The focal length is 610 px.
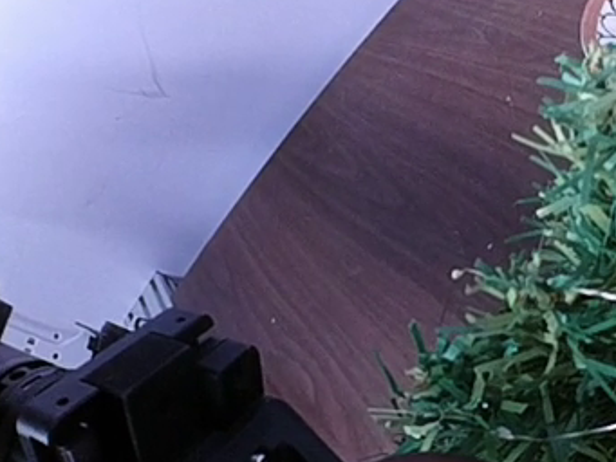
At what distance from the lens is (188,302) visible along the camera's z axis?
759 millimetres

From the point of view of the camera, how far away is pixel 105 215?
2.536 ft

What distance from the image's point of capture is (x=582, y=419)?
0.121 meters

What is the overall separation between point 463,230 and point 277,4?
0.412 meters

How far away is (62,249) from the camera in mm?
766

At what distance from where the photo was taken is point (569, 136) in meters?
0.115

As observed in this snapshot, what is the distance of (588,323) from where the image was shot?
10.9cm

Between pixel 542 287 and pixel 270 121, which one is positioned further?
pixel 270 121

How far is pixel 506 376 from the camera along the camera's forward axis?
0.387 ft

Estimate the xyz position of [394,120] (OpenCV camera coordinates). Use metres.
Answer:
(0.089, -0.117, 0.635)

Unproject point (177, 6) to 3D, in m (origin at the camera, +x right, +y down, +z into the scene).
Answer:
(-0.162, -0.268, 0.696)

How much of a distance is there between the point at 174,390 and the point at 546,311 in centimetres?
9.4

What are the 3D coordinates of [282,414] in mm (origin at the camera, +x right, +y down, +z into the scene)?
(-8, 50, 165)

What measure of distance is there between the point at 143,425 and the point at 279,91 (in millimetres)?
693

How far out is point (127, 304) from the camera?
841 mm

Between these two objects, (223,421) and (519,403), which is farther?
(223,421)

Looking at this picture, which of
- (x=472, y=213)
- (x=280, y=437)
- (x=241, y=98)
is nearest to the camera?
(x=280, y=437)

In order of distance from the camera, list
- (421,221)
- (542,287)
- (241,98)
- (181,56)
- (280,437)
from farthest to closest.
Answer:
(241,98) → (181,56) → (421,221) → (280,437) → (542,287)

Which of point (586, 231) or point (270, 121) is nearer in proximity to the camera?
point (586, 231)

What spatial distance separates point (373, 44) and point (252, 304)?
0.348 metres

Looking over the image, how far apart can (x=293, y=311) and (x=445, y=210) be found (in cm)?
18.5

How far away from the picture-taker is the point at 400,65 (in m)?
0.676

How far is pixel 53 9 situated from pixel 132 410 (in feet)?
2.080
